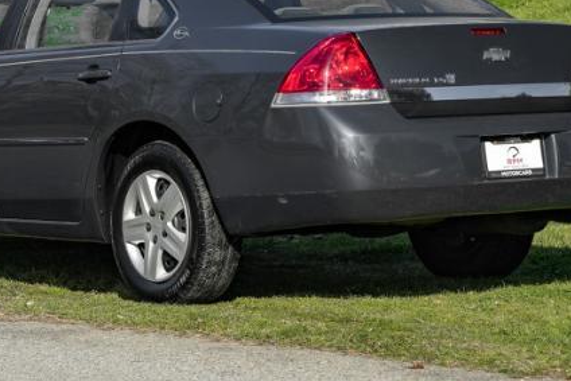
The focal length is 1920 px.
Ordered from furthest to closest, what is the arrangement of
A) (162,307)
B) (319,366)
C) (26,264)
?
(26,264) > (162,307) > (319,366)

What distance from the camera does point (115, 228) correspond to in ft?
28.5

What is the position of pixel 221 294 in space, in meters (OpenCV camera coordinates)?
(-0.28, 0.46, 8.48)

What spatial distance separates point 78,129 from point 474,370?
2.59 meters

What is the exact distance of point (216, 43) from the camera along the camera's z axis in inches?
325

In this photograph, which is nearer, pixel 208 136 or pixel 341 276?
pixel 208 136

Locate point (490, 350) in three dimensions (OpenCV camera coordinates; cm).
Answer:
(78, 61, 733)

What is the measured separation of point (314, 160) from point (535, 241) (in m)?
3.25

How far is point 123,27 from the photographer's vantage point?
28.8ft

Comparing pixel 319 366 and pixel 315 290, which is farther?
pixel 315 290

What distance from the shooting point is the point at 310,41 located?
25.9 ft

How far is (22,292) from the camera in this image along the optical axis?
9330 mm

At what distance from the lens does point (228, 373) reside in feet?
23.1

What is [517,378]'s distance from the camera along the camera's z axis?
270 inches

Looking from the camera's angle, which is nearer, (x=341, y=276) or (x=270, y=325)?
(x=270, y=325)

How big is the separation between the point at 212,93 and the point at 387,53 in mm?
796

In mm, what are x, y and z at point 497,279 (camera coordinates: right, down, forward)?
(1041, 436, 9513)

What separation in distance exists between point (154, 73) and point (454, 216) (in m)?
1.46

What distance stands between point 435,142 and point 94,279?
8.48 feet

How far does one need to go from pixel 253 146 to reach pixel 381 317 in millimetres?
951

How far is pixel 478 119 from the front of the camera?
8.06m

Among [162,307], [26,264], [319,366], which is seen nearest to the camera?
[319,366]

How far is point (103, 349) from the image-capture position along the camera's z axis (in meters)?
7.61
